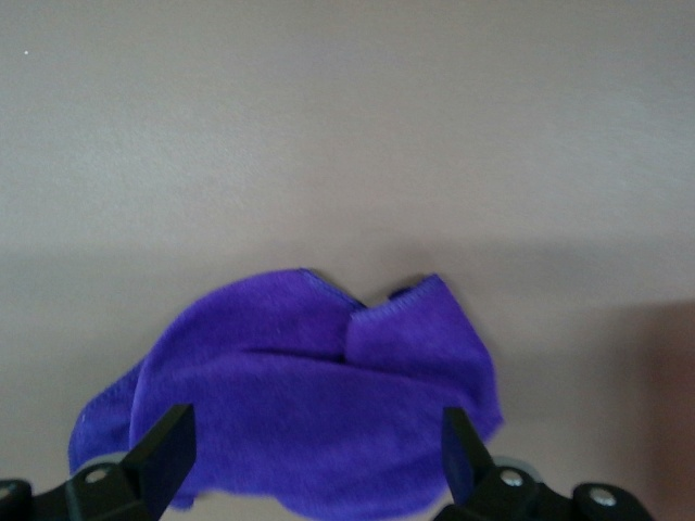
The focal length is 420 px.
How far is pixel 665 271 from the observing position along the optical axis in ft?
0.77

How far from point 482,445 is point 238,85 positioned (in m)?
0.21

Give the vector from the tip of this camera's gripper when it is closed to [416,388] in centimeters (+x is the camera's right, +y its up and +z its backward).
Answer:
(4.5, -0.6, -5.5)

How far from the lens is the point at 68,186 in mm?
239

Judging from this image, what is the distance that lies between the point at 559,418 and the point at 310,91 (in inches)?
9.31

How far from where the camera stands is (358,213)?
235 millimetres

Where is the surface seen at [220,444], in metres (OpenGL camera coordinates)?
(-0.065, -0.092, -0.212)

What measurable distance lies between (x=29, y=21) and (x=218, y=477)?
10.45 inches

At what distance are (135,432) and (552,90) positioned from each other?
28.3 cm

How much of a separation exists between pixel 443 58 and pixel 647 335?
0.638 ft

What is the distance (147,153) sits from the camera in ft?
0.77

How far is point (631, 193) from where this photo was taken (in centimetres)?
22.9

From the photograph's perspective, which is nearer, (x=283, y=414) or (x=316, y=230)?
(x=283, y=414)

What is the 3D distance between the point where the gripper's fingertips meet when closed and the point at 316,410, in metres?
0.06

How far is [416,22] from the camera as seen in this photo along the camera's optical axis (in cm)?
22.2

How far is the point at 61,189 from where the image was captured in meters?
0.24

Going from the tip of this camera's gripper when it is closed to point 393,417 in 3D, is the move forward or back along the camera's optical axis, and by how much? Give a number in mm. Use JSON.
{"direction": "forward", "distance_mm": 52}

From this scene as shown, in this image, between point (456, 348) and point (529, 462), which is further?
point (529, 462)

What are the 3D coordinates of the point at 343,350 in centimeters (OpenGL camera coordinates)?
(-0.4, -5.0, -23.8)

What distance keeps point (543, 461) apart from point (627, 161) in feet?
0.59

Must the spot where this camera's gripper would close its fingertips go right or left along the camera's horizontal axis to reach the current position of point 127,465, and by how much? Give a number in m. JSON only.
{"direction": "left", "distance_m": 0.049}

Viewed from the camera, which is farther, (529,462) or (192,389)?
(529,462)

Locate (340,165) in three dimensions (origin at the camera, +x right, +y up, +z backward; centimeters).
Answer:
(-0.5, 5.3, -23.2)

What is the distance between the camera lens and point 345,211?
0.23m

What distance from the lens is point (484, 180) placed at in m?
0.23
